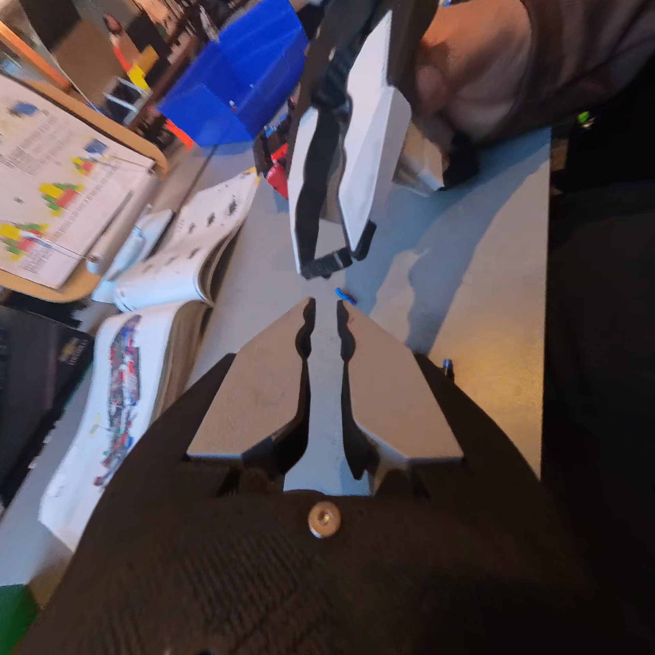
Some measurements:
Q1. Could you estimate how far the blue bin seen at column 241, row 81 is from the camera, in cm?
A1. Roughly 67.0 centimetres.

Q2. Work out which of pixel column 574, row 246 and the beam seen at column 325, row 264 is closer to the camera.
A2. Pretty sure it's the beam seen at column 325, row 264.

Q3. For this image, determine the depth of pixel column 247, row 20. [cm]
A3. 52.4 centimetres.

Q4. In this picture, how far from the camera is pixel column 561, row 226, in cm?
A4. Maybe 25.5 centimetres.

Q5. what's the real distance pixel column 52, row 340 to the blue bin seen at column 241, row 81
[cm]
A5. That's roughly 70.1 centimetres.

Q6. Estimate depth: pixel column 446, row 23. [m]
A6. Its depth is about 0.143 metres.

